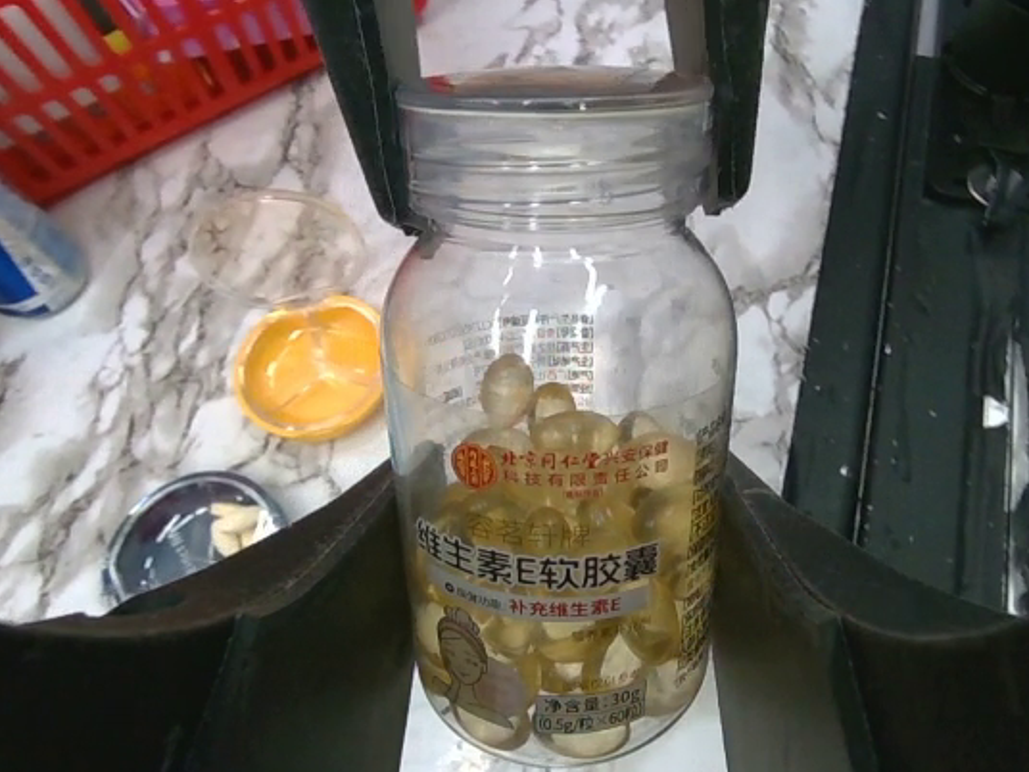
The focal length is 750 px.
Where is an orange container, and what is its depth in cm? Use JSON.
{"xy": [137, 16], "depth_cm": 36.0}
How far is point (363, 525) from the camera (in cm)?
10.3
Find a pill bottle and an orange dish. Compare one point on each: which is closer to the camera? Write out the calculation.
Pill bottle: pixel (559, 323), depth ≈ 8.9 cm
Orange dish: pixel (308, 371), depth ≈ 35.7 cm
Compare the depths: 8.9 < 35.7
Closer: pill bottle
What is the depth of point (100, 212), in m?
0.412
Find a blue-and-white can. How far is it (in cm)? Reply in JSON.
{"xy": [33, 269], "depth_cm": 35.8}
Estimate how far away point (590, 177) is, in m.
0.082
